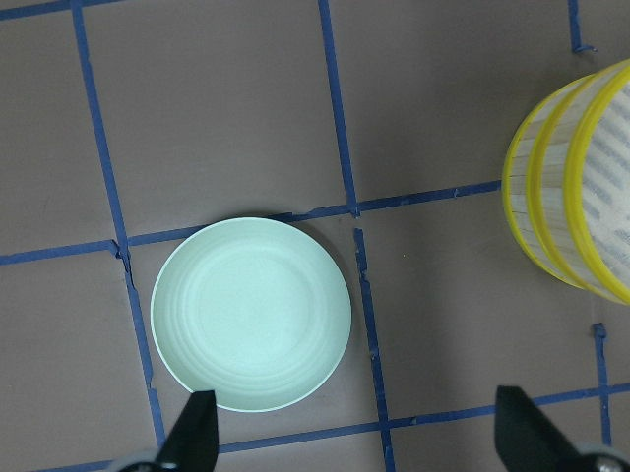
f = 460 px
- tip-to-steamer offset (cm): 18.6 to the right, then 4.2 up, then 23.7 forward
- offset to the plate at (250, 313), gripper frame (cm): 8.7 to the left, then 6.0 down, then 32.1 forward
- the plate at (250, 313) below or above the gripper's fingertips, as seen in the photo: above
